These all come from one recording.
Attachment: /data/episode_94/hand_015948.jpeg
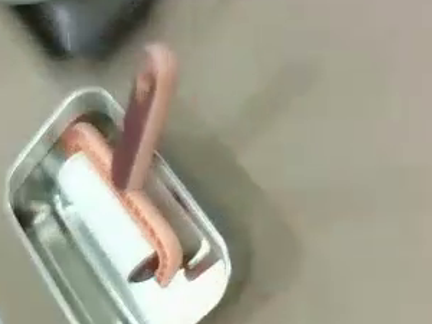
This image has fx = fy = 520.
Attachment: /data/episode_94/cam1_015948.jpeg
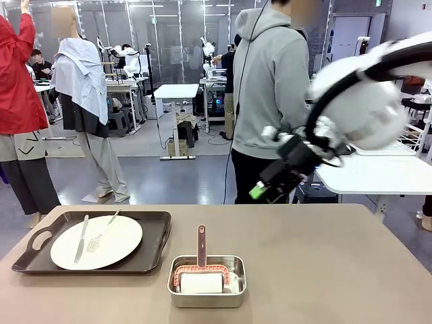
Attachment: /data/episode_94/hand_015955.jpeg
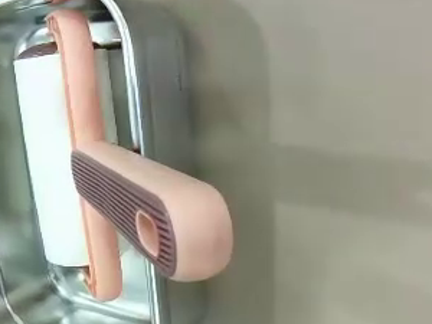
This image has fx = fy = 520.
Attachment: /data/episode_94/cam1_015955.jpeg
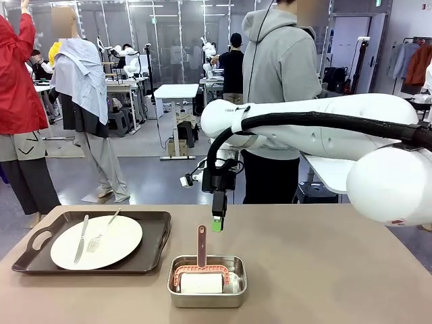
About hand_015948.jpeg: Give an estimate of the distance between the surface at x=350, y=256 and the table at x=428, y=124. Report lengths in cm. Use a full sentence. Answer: The real-world distance between the surface at x=350, y=256 and the table at x=428, y=124 is approximately 10.0 cm.
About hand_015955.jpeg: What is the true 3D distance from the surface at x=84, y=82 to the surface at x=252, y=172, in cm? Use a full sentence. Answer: A straight line from the surface at x=84, y=82 to the surface at x=252, y=172 would be 8.3 cm long.
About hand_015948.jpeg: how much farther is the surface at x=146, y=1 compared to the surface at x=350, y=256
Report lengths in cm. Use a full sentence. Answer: Measured from the camera, the surface at x=146, y=1 sits behind the surface at x=350, y=256 by 9.7 cm.
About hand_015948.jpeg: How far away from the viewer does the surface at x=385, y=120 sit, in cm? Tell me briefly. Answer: The surface at x=385, y=120 is at a depth of 33.4 cm.
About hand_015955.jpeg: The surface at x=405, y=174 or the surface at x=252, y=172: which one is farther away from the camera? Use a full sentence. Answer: Of the two, the surface at x=405, y=174 and the surface at x=252, y=172, the farther is the surface at x=252, y=172.
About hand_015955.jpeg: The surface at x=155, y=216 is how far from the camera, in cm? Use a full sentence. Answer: The camera sees the surface at x=155, y=216 at a depth of 12.5 cm.
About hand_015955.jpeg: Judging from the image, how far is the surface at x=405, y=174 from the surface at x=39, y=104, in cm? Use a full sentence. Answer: The real-world distance between the surface at x=405, y=174 and the surface at x=39, y=104 is approximately 15.9 cm.
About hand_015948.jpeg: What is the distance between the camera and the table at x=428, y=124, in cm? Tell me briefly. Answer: The table at x=428, y=124 sits 32.2 cm from the camera.
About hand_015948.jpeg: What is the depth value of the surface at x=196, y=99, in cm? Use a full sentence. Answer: From where the picture was taken, the surface at x=196, y=99 is about 39.4 cm away.
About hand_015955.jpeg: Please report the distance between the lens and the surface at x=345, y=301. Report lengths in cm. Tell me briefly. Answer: The depth of the surface at x=345, y=301 is 22.4 cm.
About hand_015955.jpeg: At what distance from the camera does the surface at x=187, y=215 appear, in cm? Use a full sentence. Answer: The estimated depth of the surface at x=187, y=215 from the camera is 11.7 cm.
